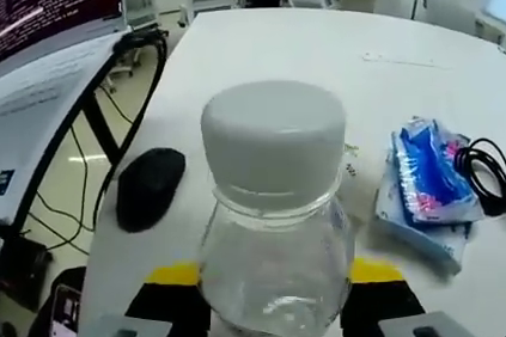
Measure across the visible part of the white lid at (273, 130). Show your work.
True size ~ 3.4 cm
Opposite edges: (273, 81), (273, 210)
Size in the image = 210 - 81 = 129 px
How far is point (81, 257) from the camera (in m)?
0.871
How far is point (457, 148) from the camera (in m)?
0.281
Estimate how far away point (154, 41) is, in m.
0.218
